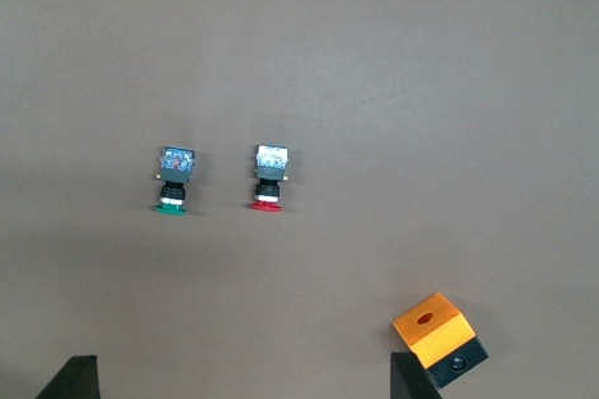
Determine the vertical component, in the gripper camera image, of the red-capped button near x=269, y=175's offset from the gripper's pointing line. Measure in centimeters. up by 1.8 cm
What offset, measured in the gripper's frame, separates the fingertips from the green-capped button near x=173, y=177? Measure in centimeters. left by 10.6 cm, up by 1.6 cm, forward by 42.0 cm
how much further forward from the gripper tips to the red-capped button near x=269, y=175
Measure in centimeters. 42.4 cm
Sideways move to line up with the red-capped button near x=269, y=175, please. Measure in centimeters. right by 0.6 cm
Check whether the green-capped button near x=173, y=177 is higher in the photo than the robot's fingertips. yes
